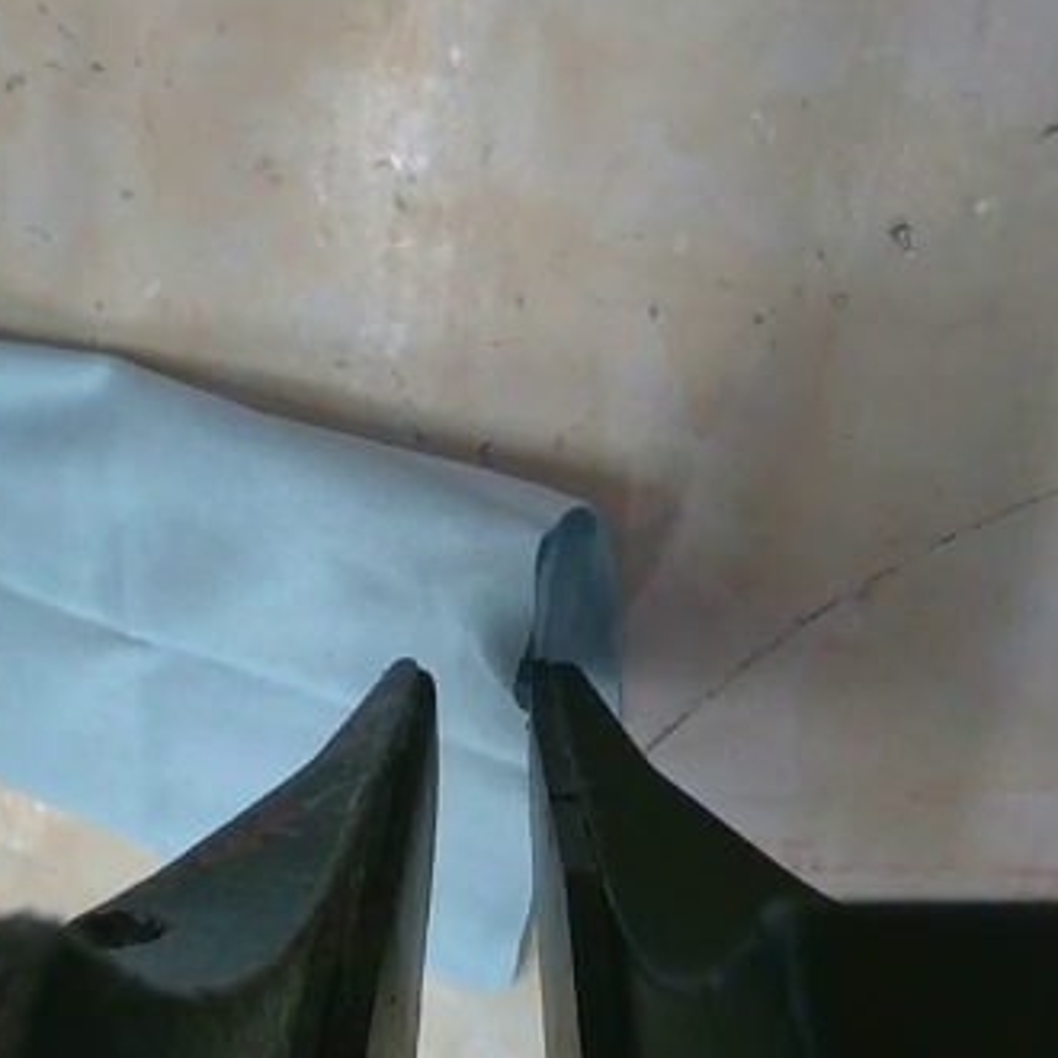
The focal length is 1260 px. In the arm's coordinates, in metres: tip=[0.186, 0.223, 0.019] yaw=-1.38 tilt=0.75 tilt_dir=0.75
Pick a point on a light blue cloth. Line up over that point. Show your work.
Light blue cloth: at (117, 591)
Where the gripper would land: (500, 674)
Offset right in the image: about -0.062 m
Offset up in the image: about 0.000 m
Image right, in the arm's axes = (cos(yaw), sin(yaw)) = (cos(-1.38), sin(-1.38)) = (0.190, -0.982)
Image up, in the arm's axes = (-sin(yaw), cos(yaw)) = (0.982, 0.190)
Move = offset right * image right + offset up * image up = -0.062 * (0.190, -0.982) + 0.000 * (0.982, 0.190) = (-0.012, 0.061) m
New position = tip + move = (0.186, 0.223) + (-0.012, 0.061) = (0.174, 0.284) m
Distance to move = sqrt((-0.012)^2 + 0.061^2) = 0.062 m
Lined up before moving (within 0.02 m)? 0.062 >= 0.02, so no
